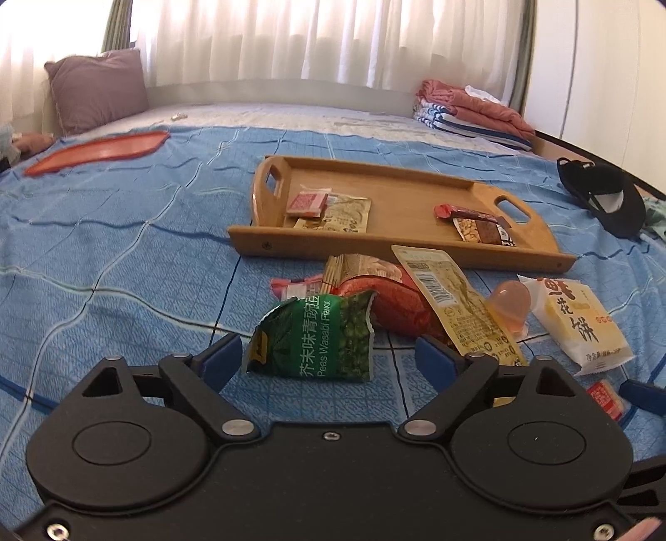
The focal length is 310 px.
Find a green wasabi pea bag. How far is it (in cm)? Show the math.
Position in the image: (316, 337)
Endpoints: (254, 331), (370, 336)
Apparent size = √((370 - 254)² + (336 - 331)²) = 116 px
Physical size ≈ 5.8 cm
Depth = focal length × physical size / apparent size = 310 × 5.8 / 116 = 15.5 cm
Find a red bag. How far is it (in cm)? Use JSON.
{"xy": [396, 304], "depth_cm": 17.7}
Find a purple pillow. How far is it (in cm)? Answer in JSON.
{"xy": [96, 90], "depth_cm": 89.0}
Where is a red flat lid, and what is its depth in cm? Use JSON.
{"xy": [100, 150], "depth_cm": 54.4}
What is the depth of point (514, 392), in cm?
8.1
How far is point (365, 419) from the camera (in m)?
0.137
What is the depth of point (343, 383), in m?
0.154
